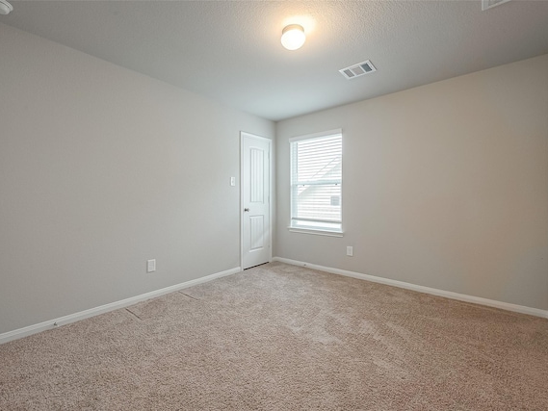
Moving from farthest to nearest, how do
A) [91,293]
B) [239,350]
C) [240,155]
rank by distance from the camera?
[240,155], [91,293], [239,350]

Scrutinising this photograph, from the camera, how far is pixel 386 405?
4.99 ft

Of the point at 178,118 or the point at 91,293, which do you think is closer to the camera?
the point at 91,293

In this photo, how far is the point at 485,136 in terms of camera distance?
9.57 ft

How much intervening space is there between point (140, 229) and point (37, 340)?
126 cm

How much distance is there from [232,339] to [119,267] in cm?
150

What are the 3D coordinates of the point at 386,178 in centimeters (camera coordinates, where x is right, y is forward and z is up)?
(150, 362, 36)

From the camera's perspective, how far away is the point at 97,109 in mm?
2612

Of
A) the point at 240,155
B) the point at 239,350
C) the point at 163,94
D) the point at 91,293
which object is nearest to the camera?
the point at 239,350

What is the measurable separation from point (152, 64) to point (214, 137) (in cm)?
121

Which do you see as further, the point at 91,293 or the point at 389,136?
the point at 389,136

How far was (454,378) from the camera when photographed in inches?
69.3

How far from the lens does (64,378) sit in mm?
1694

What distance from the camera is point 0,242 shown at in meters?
2.07

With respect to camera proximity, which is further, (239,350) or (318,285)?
(318,285)

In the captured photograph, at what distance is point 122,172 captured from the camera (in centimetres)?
281

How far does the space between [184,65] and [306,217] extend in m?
2.81

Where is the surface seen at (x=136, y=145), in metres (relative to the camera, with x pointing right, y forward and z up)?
(-1.53, 2.92, 0.66)

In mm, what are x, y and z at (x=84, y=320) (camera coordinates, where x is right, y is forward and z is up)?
(-1814, 2491, -1094)

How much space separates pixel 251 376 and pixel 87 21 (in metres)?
2.92

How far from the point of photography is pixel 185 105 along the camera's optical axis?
3.38m

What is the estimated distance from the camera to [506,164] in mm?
2821

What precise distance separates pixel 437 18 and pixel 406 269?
267 centimetres
